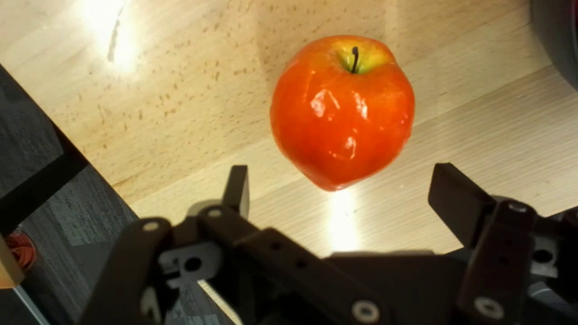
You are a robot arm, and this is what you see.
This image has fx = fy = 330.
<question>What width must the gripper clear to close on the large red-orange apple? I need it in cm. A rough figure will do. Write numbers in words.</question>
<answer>eight centimetres</answer>
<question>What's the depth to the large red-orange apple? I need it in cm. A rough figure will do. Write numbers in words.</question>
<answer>sixteen centimetres</answer>
